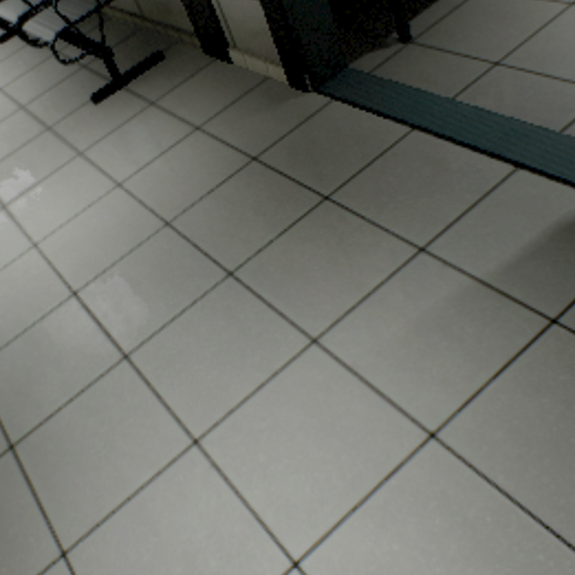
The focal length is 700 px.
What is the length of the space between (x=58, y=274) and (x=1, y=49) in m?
3.15

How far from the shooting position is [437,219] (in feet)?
8.50

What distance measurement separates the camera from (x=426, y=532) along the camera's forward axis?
1.89m

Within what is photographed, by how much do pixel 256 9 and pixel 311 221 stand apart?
48.3 inches

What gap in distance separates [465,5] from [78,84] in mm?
2371

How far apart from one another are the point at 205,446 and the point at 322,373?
0.43 meters

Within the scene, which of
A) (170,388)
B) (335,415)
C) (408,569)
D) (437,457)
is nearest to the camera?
(408,569)

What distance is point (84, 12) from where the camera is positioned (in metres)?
3.86

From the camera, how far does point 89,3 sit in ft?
12.9

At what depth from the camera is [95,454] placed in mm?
2319

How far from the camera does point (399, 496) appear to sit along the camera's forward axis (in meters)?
1.97

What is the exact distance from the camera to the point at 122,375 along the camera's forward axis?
99.1 inches

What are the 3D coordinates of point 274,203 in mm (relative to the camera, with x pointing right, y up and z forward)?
(-70, 359, 2913)

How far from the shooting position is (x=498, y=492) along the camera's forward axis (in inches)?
75.1

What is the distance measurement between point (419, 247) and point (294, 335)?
0.54m

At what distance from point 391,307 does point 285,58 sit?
1.55 metres

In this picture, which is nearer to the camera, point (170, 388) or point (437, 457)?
point (437, 457)

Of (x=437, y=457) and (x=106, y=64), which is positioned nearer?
(x=437, y=457)

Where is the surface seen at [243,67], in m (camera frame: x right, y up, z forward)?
(-0.26, 1.23, 3.78)

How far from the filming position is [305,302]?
250 centimetres

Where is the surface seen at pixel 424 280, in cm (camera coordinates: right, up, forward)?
(43, 4, 242)

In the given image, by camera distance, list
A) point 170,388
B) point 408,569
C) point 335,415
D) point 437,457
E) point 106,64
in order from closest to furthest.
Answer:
point 408,569
point 437,457
point 335,415
point 170,388
point 106,64

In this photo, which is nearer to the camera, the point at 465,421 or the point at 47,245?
the point at 465,421
